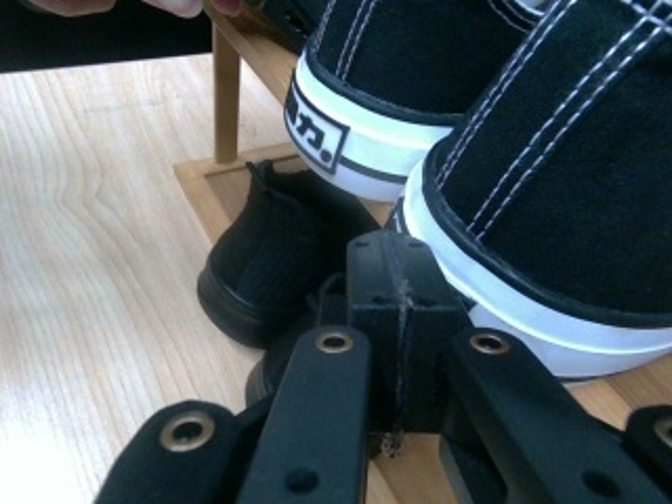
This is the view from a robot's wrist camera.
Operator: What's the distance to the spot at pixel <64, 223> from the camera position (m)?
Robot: 0.352
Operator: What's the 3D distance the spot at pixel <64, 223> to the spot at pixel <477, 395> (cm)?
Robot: 37.0
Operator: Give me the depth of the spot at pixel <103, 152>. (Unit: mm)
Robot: 410
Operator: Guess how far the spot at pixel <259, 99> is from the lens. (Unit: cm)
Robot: 50.9
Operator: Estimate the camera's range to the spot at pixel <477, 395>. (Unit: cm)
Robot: 6.5
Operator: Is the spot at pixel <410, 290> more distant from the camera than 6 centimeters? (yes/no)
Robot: Yes
